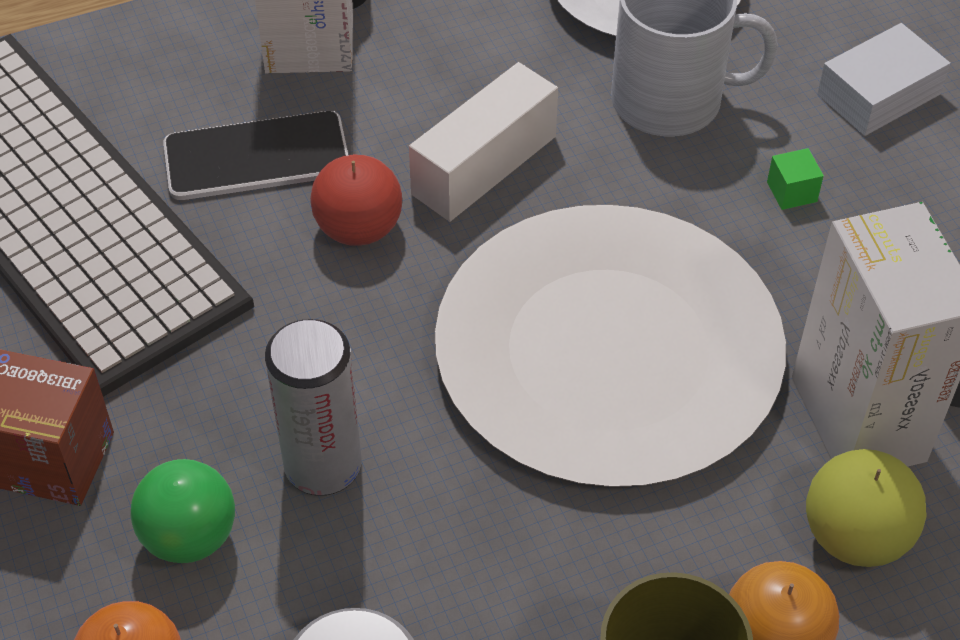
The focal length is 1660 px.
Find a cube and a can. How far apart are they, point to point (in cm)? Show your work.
Cube: at (795, 178), depth ≈ 125.5 cm
Can: at (314, 405), depth ≈ 103.1 cm
Offset across the image ≈ 37.7 cm
Depth offset = 125.5 - 103.1 = 22.4 cm
Straight-line distance = √(offset across the image² + depth offset²) = √(37.7² + 22.4²) = 43.9 cm
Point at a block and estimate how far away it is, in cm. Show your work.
Location: (883, 78)
Edges: (832, 106), (934, 50)
Apparent size = √((934 - 832)² + (106 - 50)²) = 116 px
True size ≈ 9.3 cm
Depth = focal length · true size / apparent size = 1660 · 9.3 / 116 = 133.1 cm
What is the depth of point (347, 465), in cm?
110.1
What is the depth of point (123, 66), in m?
1.370
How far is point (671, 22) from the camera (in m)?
1.341
